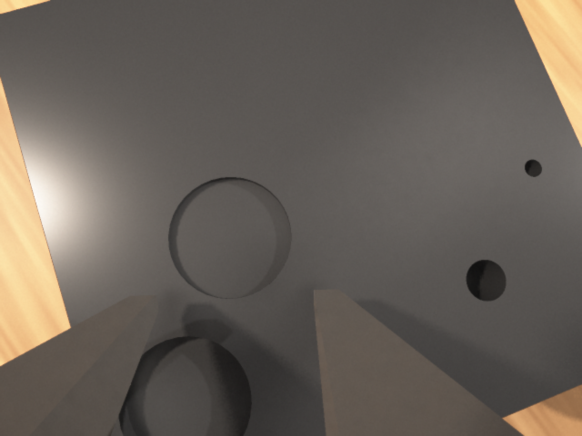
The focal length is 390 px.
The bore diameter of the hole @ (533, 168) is 0.7 cm.
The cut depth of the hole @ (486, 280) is 1.7 cm.
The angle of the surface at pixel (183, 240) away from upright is 90°.
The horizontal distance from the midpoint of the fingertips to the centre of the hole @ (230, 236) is 2.2 cm.
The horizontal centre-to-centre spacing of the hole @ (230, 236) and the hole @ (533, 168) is 12.4 cm.
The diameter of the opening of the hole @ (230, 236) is 4.6 cm.
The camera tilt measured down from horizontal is 81°.
